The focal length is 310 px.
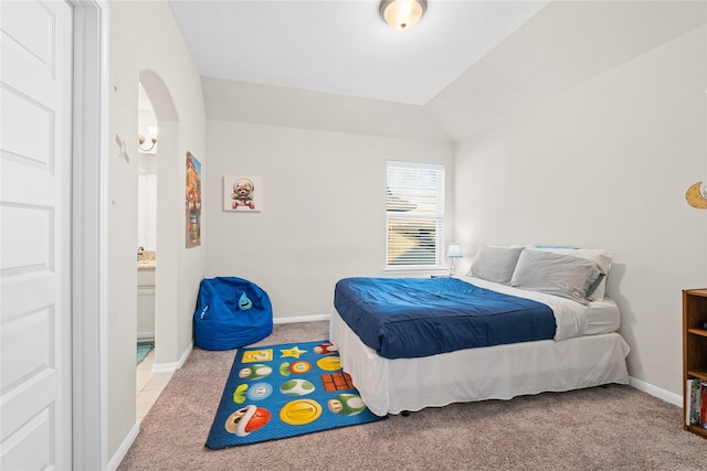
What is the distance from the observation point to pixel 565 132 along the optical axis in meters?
2.94

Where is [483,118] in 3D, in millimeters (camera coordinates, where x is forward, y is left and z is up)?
(3820, -1624, 1465)

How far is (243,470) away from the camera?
4.85 feet

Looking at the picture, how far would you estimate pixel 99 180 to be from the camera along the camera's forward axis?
1338mm

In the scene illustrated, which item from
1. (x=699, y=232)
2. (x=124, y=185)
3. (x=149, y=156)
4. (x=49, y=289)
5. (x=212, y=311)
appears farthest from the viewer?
(x=149, y=156)

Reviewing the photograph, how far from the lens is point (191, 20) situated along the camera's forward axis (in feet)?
8.05

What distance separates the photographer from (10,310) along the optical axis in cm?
100

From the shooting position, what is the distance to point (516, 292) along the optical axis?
2598 millimetres

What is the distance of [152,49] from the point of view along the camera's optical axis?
200cm

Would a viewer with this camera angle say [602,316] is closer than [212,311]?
Yes

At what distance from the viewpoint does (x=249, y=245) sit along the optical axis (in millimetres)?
3867

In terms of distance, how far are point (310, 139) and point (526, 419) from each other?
12.0 feet

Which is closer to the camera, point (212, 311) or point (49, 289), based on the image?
point (49, 289)

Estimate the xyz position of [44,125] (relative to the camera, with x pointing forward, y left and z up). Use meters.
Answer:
(1.15, 1.17, 0.42)

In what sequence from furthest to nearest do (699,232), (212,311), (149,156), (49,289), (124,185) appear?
(149,156), (212,311), (699,232), (124,185), (49,289)

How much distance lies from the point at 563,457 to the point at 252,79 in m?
4.08

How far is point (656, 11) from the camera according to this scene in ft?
6.70

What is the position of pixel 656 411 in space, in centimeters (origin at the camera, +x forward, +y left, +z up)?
(200, -199, -116)

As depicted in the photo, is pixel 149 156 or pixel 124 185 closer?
pixel 124 185

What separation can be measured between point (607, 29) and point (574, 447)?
9.37 feet

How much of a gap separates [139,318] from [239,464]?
235 cm

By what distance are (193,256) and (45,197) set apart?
2053mm

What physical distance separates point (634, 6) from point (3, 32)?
11.0ft
